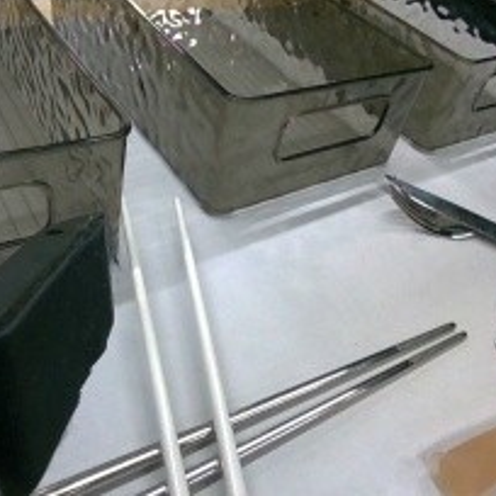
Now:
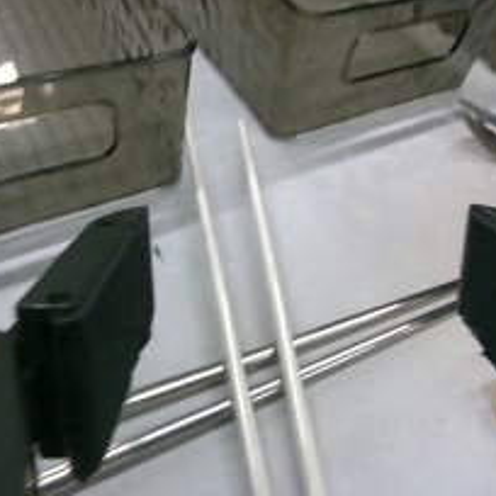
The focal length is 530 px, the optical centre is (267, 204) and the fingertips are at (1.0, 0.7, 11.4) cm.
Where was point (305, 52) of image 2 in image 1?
[237, 133]
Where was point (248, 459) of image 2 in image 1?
out of view
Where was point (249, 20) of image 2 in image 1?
[184, 104]
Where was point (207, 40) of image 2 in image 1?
[145, 121]
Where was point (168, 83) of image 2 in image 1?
[105, 164]
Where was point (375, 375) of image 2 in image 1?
[314, 449]
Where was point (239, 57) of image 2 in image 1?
[175, 138]
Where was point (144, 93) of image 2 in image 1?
[81, 174]
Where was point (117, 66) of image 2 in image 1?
[53, 148]
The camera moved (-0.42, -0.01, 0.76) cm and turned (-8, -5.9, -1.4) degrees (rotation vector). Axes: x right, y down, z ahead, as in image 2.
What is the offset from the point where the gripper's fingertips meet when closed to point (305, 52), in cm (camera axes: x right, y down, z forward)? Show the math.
Same point in image 1: (237, 133)
Lens distortion: small, but the point shifts too little to triangulate reliably
Depth by eye ≈ 24.4 cm
Right of the camera = (x - centre x) × depth / focal length = (305 - 267) × 24.4 / 530 = 1.7 cm
Down from the camera = (y - centre y) × depth / focal length = (52 - 204) × 24.4 / 530 = -7.0 cm
Offset = (right, down, depth) - fingertips = (1.7, -7.0, 24.4) - (1.0, 0.7, 11.4) = (0.7, -7.7, 13.0) cm
Between the fingers? no
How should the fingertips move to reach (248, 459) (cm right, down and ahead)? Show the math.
Same point in image 1: out of view, so can't triangulate
Depth by eye ≈ 18.0 cm
Right of the camera = (x - centre x) × depth / focal length = (248 - 267) × 18.0 / 530 = -0.6 cm
Down from the camera = (y - centre y) × depth / focal length = (459 - 204) × 18.0 / 530 = 8.7 cm
Offset = (right, down, depth) - fingertips = (-0.6, 8.7, 18.0) - (1.0, 0.7, 11.4) = (-1.6, 8.0, 6.6) cm
Between the fingers? no
